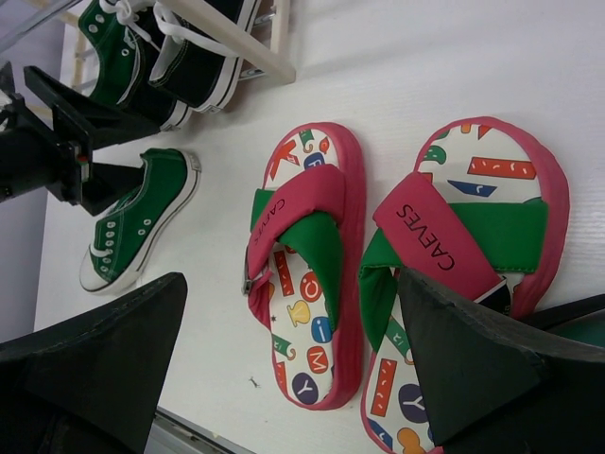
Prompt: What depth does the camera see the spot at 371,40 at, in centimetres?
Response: 34.2 centimetres or so.

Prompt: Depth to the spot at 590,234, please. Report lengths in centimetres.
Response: The depth is 23.7 centimetres.

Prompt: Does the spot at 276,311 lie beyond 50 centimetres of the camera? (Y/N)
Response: N

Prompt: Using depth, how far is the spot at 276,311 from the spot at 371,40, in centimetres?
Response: Around 26.2 centimetres, point to point.

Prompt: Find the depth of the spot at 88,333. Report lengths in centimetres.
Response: Estimated at 8.5 centimetres.

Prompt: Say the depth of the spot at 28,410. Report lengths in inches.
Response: 2.6 inches from the camera.

